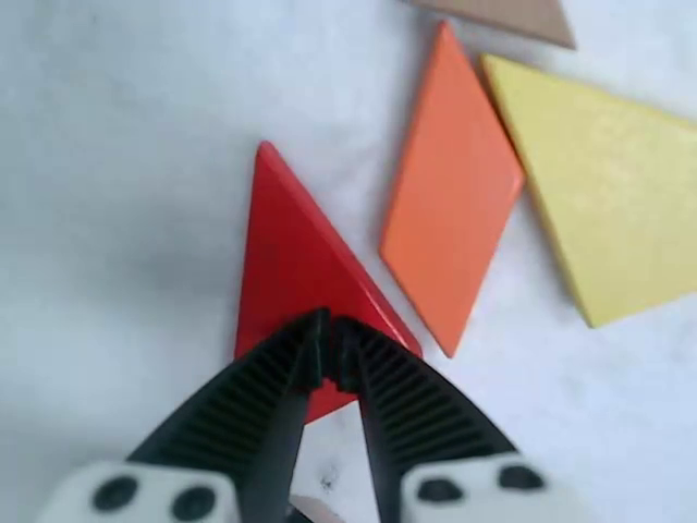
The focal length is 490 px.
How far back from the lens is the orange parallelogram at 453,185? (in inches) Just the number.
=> 4.1
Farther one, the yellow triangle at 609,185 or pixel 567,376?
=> pixel 567,376
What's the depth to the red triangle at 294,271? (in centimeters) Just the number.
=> 11.8
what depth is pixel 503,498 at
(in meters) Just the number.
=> 0.071
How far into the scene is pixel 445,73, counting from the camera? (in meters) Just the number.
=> 0.093
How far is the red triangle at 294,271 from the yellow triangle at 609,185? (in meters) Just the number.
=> 0.070
